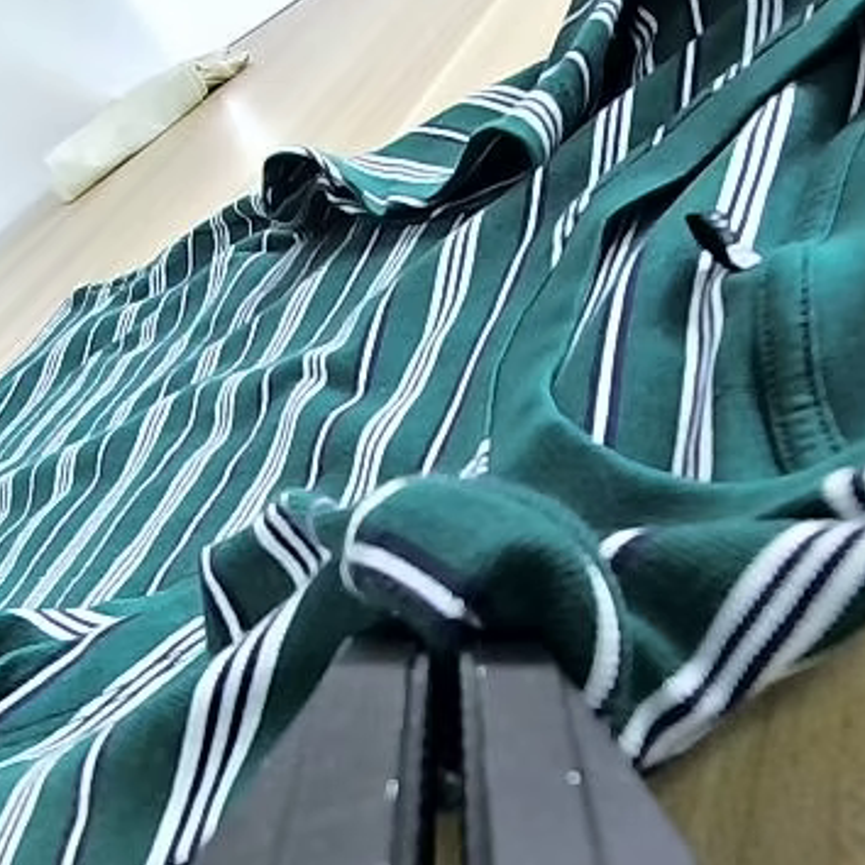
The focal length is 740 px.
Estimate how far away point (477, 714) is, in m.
0.071
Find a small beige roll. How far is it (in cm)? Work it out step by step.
Pixel: (133, 120)
Endpoints: (51, 183), (218, 55)
Span in the image = √((218 - 51)² + (183 - 55)²) = 210 px
True span ≈ 19.9 cm
Distance from the camera = focal length × true span / span in the image = 740 × 19.9 / 210 = 70.1 cm
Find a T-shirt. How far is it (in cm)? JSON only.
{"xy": [573, 372], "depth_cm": 15.7}
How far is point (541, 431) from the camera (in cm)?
14.2
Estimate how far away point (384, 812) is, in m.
0.061
